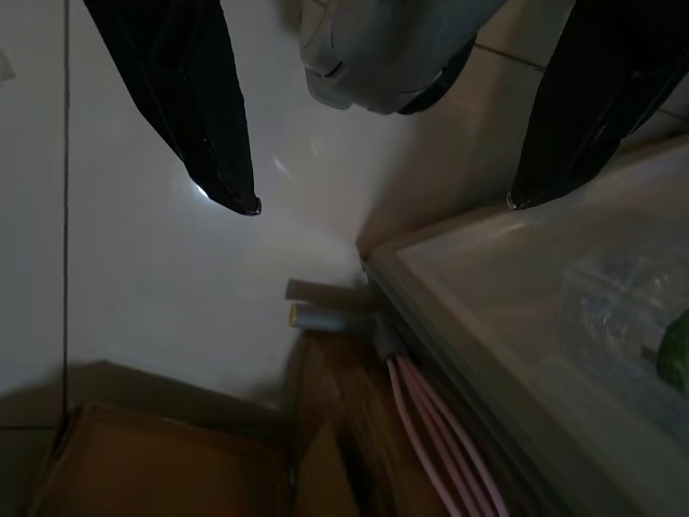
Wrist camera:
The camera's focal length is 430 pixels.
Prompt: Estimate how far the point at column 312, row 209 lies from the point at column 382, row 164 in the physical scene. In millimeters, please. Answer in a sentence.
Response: The direct distance between the point at column 382, row 164 and the point at column 312, row 209 works out to 101 mm.

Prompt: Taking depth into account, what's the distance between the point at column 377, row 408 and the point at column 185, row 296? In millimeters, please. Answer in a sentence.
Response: The Euclidean distance from the point at column 377, row 408 to the point at column 185, row 296 measures 267 mm.

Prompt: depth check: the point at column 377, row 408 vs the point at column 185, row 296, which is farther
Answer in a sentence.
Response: From the camera's viewpoint, the farther of the point at column 377, row 408 and the point at column 185, row 296 is the point at column 185, row 296.

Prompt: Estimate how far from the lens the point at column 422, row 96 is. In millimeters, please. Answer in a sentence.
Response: The distance between the lens and the point at column 422, row 96 is 252 mm.

